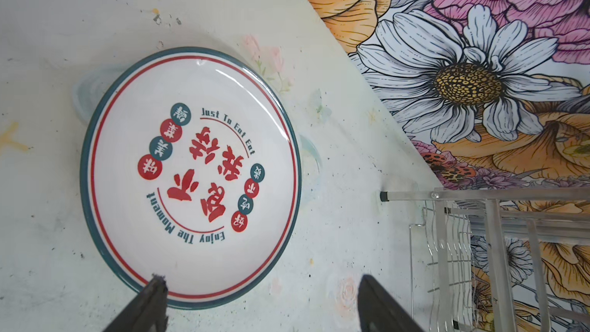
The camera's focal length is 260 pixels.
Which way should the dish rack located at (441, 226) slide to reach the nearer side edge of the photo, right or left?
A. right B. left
A. right
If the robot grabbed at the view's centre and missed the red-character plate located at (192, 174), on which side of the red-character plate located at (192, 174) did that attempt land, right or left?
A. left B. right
B. right
